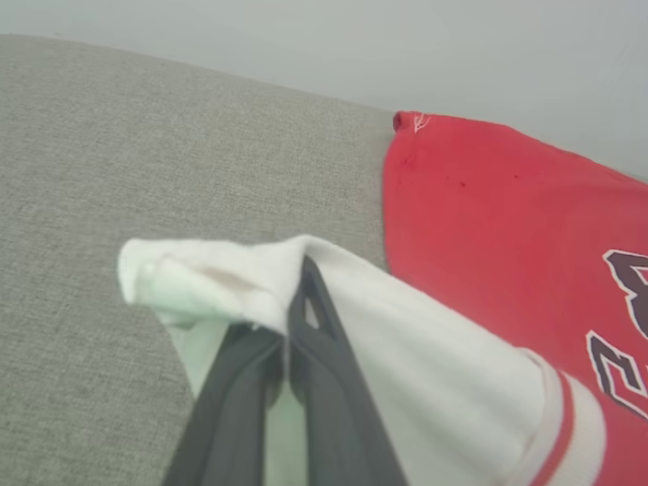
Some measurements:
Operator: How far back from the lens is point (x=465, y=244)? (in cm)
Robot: 26.2 cm
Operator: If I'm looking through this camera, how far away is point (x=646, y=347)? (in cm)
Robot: 23.1 cm
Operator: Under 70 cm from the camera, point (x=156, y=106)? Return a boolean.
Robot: true
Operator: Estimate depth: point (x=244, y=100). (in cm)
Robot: 35.0 cm
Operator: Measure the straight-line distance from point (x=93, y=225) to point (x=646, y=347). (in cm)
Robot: 28.1 cm
